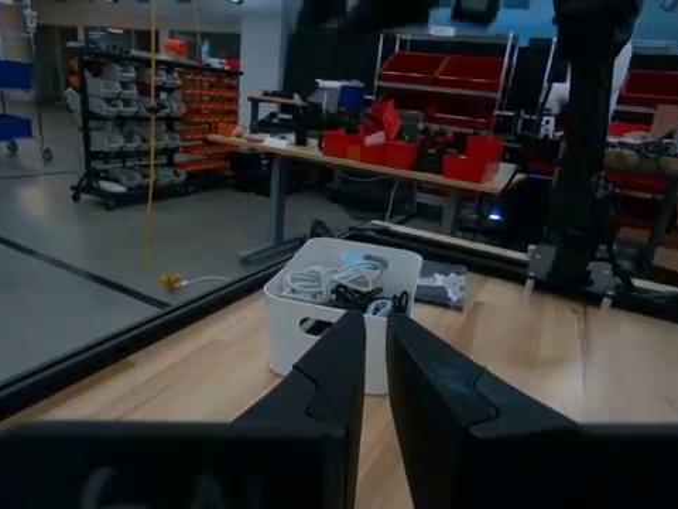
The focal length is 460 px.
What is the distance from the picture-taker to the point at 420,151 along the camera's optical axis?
2.031 meters

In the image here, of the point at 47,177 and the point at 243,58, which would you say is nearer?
the point at 47,177

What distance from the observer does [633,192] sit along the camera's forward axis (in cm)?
233.2

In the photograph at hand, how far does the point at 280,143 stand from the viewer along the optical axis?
8.148 feet

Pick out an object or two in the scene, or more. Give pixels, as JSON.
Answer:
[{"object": "cables", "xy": [335, 283]}, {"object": "tray", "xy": [310, 334]}]

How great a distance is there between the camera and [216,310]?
0.539 metres

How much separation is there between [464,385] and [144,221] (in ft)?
10.661

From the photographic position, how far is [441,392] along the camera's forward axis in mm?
69

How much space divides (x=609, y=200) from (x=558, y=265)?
4.65 inches

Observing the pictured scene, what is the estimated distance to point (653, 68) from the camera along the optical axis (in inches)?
119.81

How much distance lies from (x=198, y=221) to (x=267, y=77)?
2.105 metres

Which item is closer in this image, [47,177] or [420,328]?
[420,328]

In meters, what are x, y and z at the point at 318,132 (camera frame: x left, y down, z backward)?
(0.117, -0.699, -2.629)

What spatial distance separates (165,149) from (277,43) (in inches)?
66.77

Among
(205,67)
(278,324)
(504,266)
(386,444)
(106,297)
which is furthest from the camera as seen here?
(205,67)

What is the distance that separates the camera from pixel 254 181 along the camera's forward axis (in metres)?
3.955

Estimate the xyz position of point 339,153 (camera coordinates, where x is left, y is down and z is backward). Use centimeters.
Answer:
(-0.4, -47.9, -217.9)

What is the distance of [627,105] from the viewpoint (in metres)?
2.922
